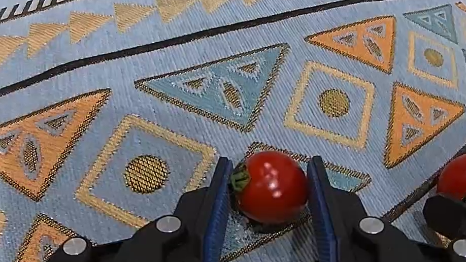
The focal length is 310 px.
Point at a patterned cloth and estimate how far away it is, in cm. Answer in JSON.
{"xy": [35, 106], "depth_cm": 11.9}
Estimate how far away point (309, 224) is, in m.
0.122
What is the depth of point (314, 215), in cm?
9.6
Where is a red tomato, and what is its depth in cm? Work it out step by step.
Position in the image: (269, 182)
Opposite edges: (237, 198), (305, 177)
Size in the image = √((305 - 237)² + (198 - 177)²) = 71 px
Real size ≈ 2.6 cm
Distance = focal length × real size / size in the image = 310 × 2.6 / 71 = 11.4 cm
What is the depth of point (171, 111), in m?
0.138
